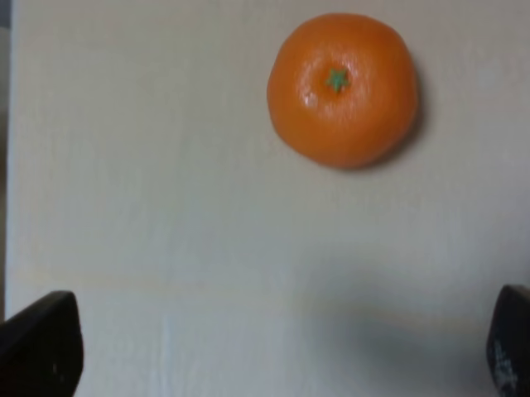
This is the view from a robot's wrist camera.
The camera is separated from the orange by 237 mm.
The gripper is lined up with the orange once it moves 32 mm right and 33 mm up.
